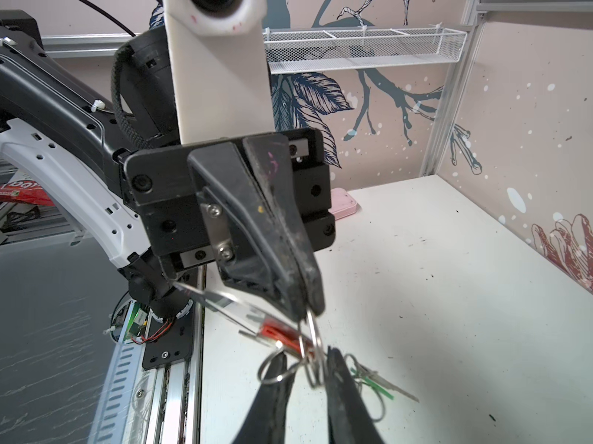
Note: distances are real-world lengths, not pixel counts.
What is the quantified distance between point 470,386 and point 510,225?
44.9cm

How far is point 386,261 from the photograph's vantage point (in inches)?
20.93

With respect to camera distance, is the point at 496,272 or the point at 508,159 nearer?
the point at 496,272

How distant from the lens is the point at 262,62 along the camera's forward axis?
11.7cm

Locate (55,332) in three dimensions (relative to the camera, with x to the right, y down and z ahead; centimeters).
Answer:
(-41.5, 17.9, 45.3)

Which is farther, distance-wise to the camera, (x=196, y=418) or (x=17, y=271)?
(x=17, y=271)

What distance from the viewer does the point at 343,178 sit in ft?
2.609

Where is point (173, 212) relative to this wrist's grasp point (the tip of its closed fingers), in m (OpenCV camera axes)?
(-0.062, -0.054, 0.029)

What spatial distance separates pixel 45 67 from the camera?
254 mm

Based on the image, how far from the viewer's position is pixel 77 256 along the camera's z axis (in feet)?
1.930

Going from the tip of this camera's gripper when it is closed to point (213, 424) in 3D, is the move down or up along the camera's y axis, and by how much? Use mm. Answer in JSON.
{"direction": "down", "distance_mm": 206}

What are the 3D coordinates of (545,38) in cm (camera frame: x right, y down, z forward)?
(50.9, -35.2, 48.1)

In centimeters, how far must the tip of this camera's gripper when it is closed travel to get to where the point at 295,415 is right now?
31.8

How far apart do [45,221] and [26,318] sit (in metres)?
0.328

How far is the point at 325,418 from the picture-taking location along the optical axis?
0.340m

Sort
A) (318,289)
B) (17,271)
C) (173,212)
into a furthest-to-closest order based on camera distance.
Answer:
(17,271), (173,212), (318,289)

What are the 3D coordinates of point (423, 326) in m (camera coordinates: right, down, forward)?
(0.219, 0.169, 0.423)

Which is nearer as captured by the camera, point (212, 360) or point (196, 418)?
point (196, 418)

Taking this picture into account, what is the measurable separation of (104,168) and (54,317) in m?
0.408

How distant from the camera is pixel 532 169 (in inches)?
21.46

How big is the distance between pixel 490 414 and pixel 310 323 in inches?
16.75

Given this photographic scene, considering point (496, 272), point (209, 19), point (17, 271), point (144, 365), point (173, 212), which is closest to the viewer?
point (209, 19)

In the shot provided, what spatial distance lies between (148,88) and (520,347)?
57.6cm

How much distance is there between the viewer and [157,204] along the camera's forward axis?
119 mm

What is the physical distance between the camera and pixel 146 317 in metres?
0.465

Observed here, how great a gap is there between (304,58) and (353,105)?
0.624 ft

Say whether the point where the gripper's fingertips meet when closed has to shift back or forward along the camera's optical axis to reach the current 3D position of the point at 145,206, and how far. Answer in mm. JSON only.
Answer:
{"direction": "forward", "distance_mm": 22}
